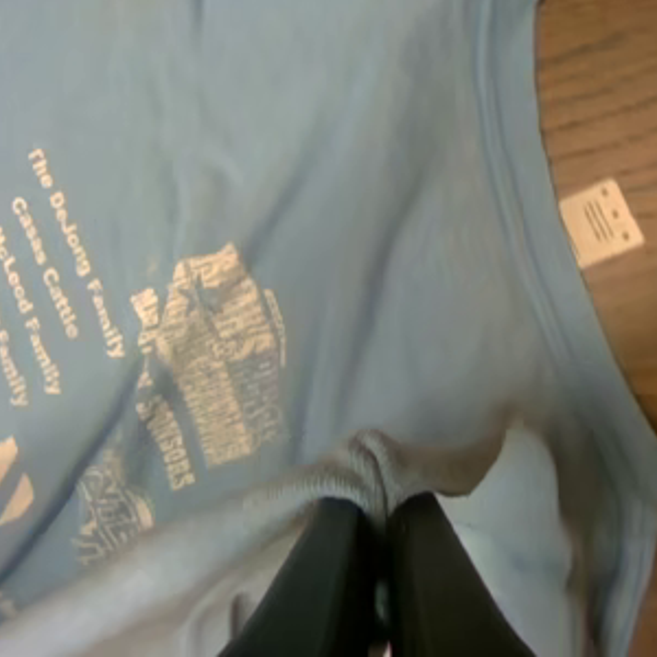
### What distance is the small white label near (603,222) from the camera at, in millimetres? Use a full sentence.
From the viewpoint of this photo, the small white label near (603,222) is 257 millimetres away.

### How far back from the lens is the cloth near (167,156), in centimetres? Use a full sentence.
The cloth near (167,156) appears at a camera distance of 32.0 centimetres.

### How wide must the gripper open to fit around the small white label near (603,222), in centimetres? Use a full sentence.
The real width of the small white label near (603,222) is roughly 2.2 centimetres.

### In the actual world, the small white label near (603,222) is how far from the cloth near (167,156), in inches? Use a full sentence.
The real-world distance between the small white label near (603,222) and the cloth near (167,156) is approximately 7.5 inches.

